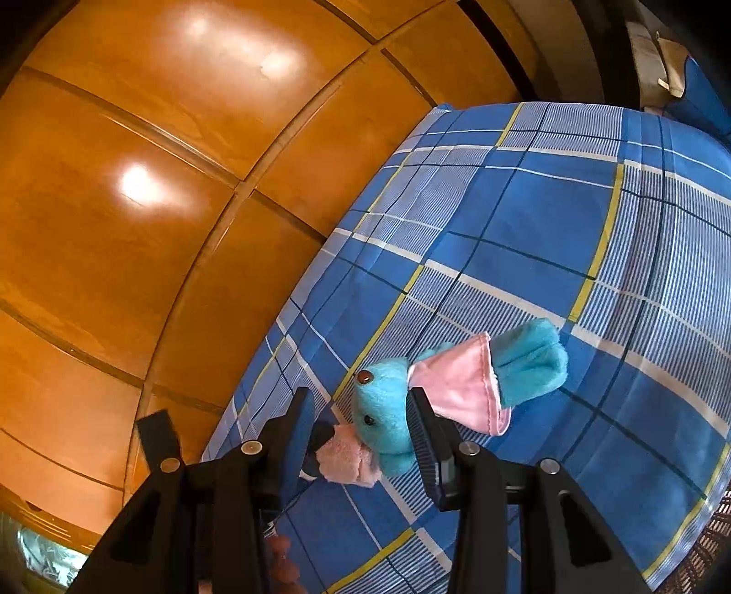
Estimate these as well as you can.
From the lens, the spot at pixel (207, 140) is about 12.1 inches away.
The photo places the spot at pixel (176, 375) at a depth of 16.6 inches.
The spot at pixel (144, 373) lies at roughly 15.3 inches from the camera.
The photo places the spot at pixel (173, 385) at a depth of 16.7 inches.
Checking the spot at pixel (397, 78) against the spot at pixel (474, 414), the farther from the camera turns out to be the spot at pixel (397, 78).
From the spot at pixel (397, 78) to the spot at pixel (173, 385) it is 27.9 inches.
